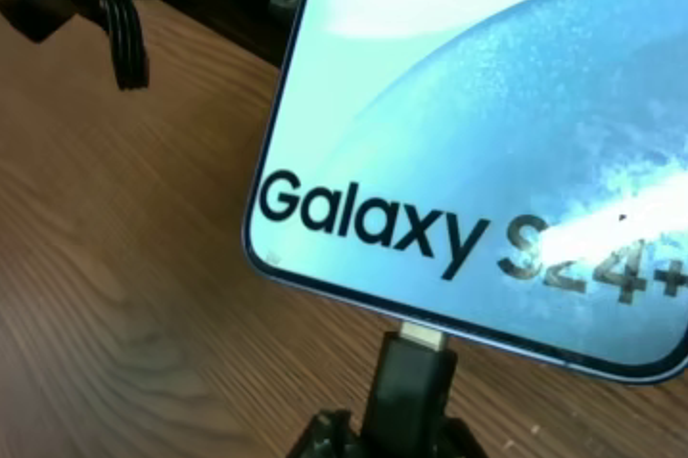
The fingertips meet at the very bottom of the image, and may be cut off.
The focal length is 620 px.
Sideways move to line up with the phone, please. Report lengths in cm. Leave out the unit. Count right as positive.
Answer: +1.4
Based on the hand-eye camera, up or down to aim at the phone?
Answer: up
